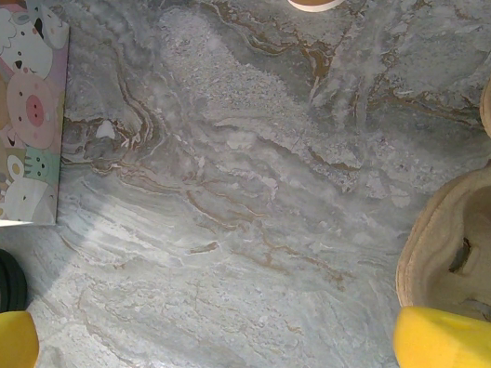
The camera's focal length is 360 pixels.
(1) The brown pulp cup carrier at 437,247 - right of the hand or not? (Y/N)
Solution: Y
(2) Along the gripper's pointing direction, would the brown pulp cup carrier at 437,247 lie beyond a 5 cm advance? (Y/N)
Solution: Y
